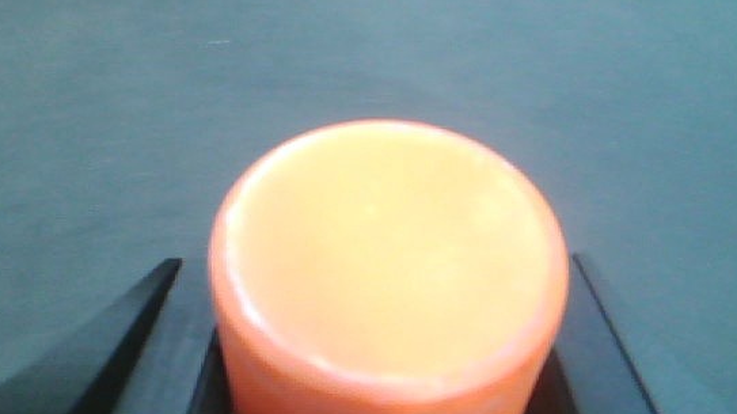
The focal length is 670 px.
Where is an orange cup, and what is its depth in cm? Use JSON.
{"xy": [388, 273], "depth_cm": 8.8}
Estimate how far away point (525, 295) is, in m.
0.085
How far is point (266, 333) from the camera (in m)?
0.080
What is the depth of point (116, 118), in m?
0.598
